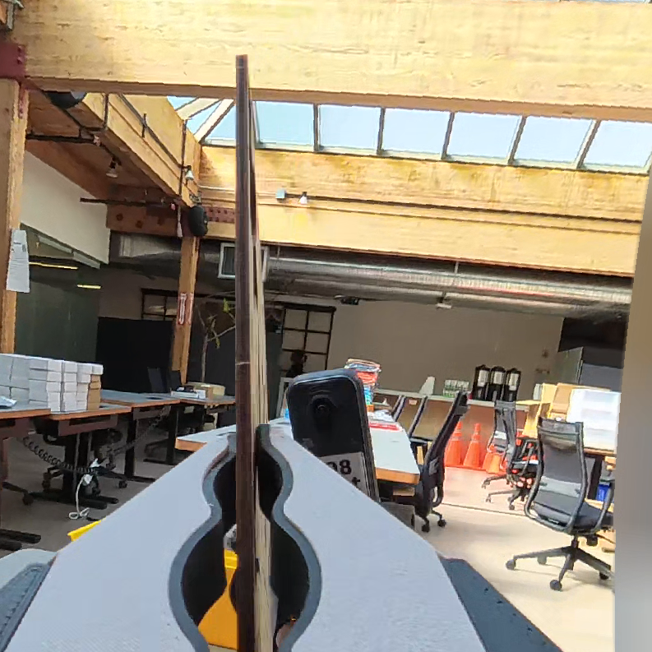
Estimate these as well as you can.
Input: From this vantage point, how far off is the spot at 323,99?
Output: 496.8 cm.
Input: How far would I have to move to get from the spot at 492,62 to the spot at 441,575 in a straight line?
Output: 503.1 cm.
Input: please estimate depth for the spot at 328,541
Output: 9.5 cm.
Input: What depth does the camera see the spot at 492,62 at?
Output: 478.9 cm.
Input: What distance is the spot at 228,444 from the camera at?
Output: 12.3 cm.
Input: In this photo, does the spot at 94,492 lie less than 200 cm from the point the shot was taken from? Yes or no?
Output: No.
